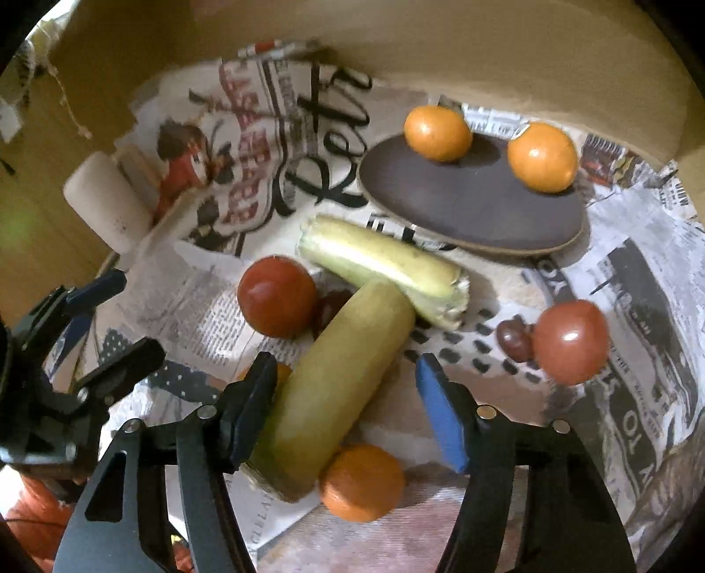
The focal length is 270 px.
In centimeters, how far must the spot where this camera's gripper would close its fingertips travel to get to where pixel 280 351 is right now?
5.1

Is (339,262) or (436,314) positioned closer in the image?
(436,314)

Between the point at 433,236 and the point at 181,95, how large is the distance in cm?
32.3

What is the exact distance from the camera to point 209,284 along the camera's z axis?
0.661 feet

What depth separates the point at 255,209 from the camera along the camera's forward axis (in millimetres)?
246

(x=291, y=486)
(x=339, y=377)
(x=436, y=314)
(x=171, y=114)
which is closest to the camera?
(x=291, y=486)

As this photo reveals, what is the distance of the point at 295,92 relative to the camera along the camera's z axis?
0.22 m

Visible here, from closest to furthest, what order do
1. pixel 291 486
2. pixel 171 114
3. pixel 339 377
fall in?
pixel 291 486 → pixel 339 377 → pixel 171 114

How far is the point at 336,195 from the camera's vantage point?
22.7 cm

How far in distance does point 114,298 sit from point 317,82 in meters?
0.30

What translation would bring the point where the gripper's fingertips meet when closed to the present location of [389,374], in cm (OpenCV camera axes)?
(2.3, 0.7, 1.1)

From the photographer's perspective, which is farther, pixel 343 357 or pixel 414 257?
pixel 414 257

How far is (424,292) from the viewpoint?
132mm

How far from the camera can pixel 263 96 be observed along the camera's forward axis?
222 mm

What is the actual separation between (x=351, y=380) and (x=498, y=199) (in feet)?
0.60

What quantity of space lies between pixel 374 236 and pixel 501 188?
0.450 ft

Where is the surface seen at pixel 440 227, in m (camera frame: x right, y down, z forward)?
(0.065, -0.044, 0.175)

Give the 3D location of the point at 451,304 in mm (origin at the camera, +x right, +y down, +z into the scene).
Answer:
(53, 6, 129)

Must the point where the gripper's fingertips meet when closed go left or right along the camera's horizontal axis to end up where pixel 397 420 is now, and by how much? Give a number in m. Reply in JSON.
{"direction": "right", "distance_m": 0.025}

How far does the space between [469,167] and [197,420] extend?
26.8cm

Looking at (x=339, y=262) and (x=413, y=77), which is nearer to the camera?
(x=339, y=262)

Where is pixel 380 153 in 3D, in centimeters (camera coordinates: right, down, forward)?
(3.2, -12.8, 22.7)

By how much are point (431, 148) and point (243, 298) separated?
0.19 m

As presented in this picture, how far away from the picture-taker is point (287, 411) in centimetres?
9.9

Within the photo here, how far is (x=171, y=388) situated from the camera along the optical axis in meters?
0.15

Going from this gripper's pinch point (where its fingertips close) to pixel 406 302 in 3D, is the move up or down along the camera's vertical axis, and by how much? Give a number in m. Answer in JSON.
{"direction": "up", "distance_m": 0.031}

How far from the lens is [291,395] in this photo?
0.10m
